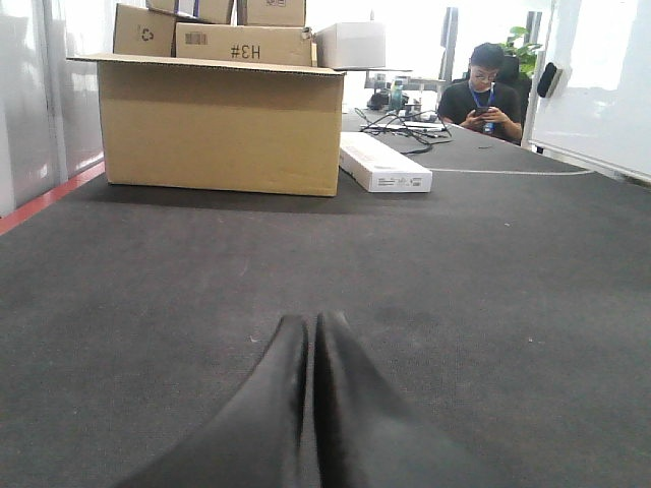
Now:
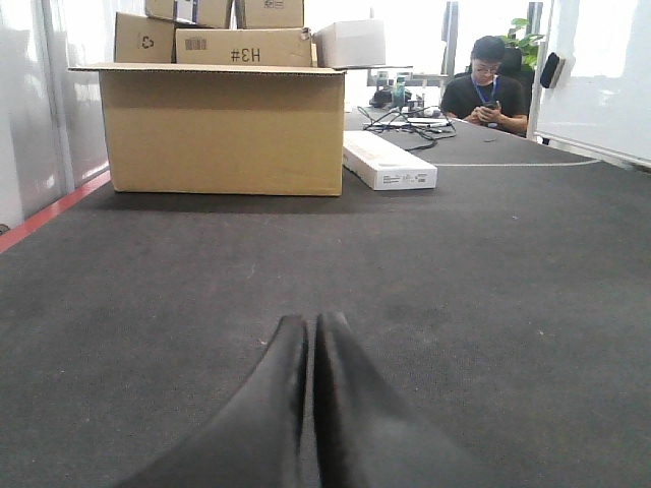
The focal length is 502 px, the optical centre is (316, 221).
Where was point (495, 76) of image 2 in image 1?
[493, 84]
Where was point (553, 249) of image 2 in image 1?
[545, 257]
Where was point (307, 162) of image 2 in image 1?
[303, 161]
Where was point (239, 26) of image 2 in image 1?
[240, 23]
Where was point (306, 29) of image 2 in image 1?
[307, 29]
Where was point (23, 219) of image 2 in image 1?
[15, 207]
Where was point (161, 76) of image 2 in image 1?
[160, 70]
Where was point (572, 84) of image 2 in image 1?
[568, 95]
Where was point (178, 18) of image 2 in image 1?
[179, 12]
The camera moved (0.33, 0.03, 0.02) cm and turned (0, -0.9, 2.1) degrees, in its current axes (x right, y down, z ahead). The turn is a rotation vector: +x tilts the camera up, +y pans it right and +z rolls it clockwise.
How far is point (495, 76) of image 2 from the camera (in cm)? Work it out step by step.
Same point in image 1: (493, 84)
Lens distortion: small
Corrected for the turn = (493, 84) rotated by (0, 0.9, -2.1) degrees = (497, 77)
Shift in x = 497 - 495 = 2 px, too small to triangulate
Depth ≈ 323.5 cm
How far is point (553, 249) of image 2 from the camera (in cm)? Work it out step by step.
Same point in image 1: (545, 257)
Lens distortion: small
Corrected for the turn = (545, 257) rotated by (0, 0.9, -2.1) degrees = (556, 249)
Shift in x = 556 - 553 = 3 px, too small to triangulate
Depth ≈ 73.8 cm
